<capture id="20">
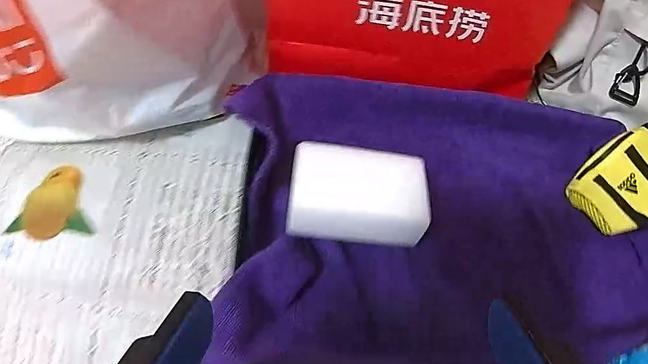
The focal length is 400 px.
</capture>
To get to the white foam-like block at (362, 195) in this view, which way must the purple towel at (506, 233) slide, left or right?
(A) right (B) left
B
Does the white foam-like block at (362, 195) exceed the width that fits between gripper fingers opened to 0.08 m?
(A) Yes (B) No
B
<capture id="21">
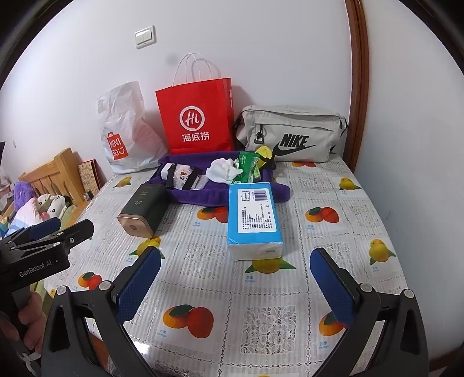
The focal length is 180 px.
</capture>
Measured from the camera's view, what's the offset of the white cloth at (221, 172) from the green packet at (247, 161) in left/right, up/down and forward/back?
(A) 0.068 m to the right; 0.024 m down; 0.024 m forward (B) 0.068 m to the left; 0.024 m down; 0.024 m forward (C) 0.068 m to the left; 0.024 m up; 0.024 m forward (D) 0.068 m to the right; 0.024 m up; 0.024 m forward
B
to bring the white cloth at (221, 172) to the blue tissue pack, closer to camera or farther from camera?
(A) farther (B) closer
B
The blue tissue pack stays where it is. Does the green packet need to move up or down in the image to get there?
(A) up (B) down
B
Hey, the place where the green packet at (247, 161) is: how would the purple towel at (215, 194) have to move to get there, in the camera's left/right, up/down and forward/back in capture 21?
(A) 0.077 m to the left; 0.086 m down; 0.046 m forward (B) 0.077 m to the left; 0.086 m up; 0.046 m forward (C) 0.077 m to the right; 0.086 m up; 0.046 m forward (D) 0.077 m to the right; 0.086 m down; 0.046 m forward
C
